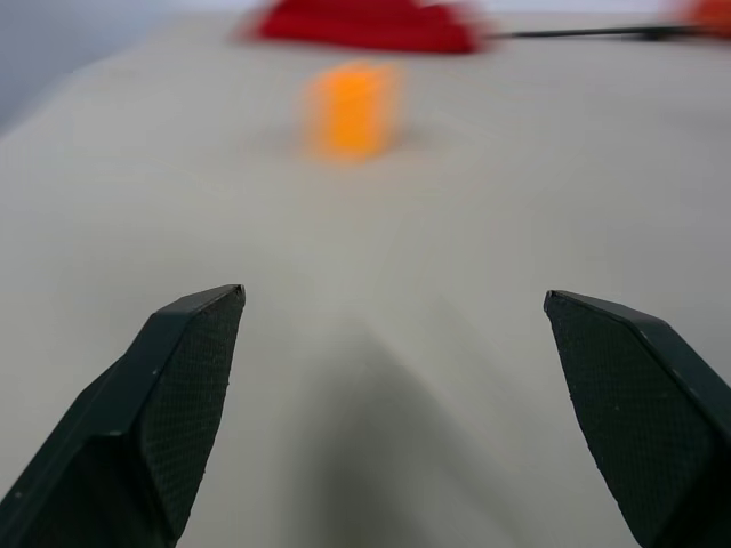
- closest between the spot at pixel 647,450 and the yellow-orange cube located at 352,109: The spot at pixel 647,450
- depth to the spot at pixel 576,315: 9.0 centimeters
- range to the spot at pixel 138,521: 6.2 centimeters
- the spot at pixel 632,377 depth: 7.2 centimeters
- depth of the spot at pixel 627,485: 7.2 centimeters
- estimated 3D distance, the yellow-orange cube located at 352,109 to the spot at pixel 647,450: 20.8 centimeters
